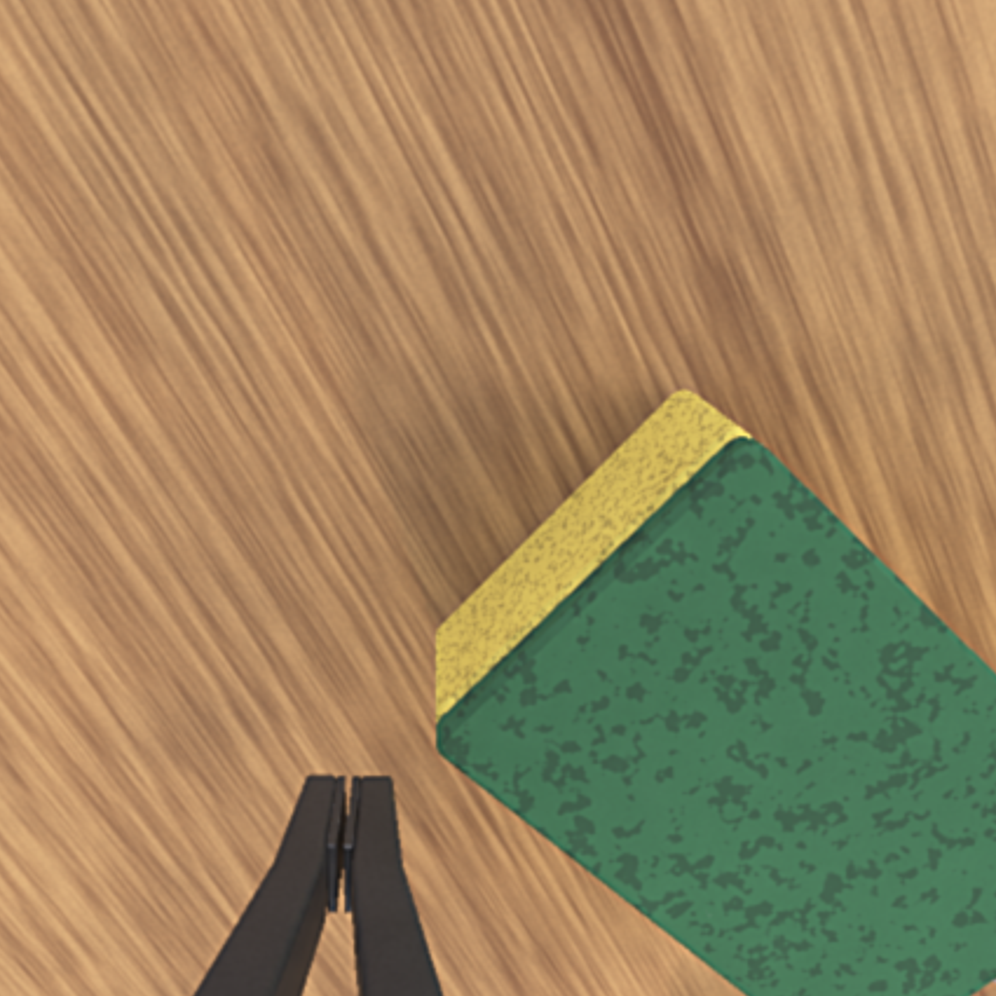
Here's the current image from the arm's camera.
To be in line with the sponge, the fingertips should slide 5.9cm to the right.
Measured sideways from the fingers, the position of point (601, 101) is 3.7cm to the right.
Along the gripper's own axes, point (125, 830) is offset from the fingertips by 4.6cm to the left, 2.5cm down and 2.9cm forward.
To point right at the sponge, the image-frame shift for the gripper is up.
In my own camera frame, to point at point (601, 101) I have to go up.
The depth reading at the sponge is 12.9cm.
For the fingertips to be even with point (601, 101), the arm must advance 2.3cm.
